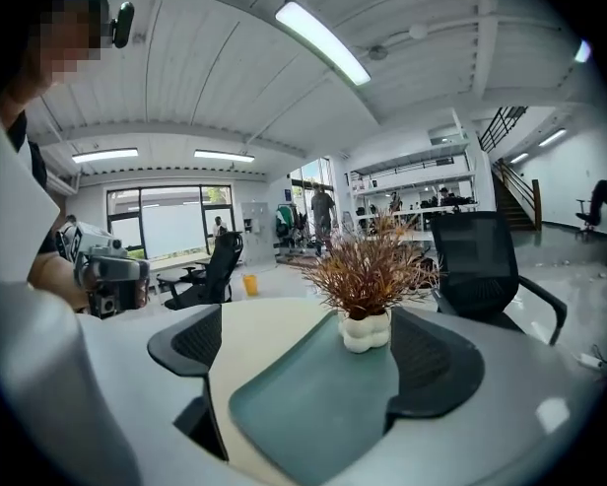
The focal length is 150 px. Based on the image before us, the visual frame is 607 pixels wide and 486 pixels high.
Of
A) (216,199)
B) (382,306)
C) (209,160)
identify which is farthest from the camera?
(216,199)

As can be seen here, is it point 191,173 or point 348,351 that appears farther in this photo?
point 191,173

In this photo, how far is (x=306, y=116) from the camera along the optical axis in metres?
2.11

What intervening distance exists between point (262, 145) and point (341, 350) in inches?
134.32

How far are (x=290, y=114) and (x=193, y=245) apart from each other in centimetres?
403.2

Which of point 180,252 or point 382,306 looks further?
point 180,252

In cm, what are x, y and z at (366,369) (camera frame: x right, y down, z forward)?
(10.7, 21.9, 20.2)

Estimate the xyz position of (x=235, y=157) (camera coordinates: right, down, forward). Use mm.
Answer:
(-1362, -1696, 2523)

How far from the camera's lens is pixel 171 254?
3.25 meters

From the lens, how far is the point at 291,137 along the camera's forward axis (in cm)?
274.9

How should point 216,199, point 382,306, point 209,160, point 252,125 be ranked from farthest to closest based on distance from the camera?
point 216,199, point 209,160, point 252,125, point 382,306

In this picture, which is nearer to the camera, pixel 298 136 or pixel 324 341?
pixel 324 341

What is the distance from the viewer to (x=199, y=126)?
68.66 inches

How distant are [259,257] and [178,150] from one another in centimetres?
347.5

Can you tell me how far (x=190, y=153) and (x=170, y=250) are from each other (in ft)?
8.47

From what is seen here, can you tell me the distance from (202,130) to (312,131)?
209.0 centimetres

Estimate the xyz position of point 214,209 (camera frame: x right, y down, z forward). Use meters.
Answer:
(-2.681, -0.992, 3.986)

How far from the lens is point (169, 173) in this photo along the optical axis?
2.79m

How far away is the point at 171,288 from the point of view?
962 millimetres

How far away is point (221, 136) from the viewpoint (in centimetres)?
204.7

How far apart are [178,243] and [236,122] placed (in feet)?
11.09

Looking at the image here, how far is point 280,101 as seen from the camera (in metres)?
1.66

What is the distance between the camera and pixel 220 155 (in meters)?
2.30
